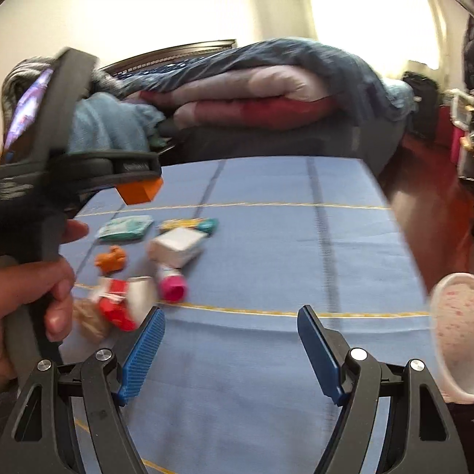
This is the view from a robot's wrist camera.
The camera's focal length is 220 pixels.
(1) Which half of the picture (left or right) would you mask so that the red-and-white wrapper disappears?
1. right
2. left
Solution: 2
(2) If an editor dragged the two together until they overlapped, respecting occlusion by depth, which of the red-and-white wrapper or the teal packet at <125, 228> would stay fully visible?
1. the teal packet
2. the red-and-white wrapper
Solution: 2
(3) Moving sideways at a steady speed, the red-and-white wrapper would exit the picture slowest by heading which way, left or right?
1. right
2. left
Solution: 1
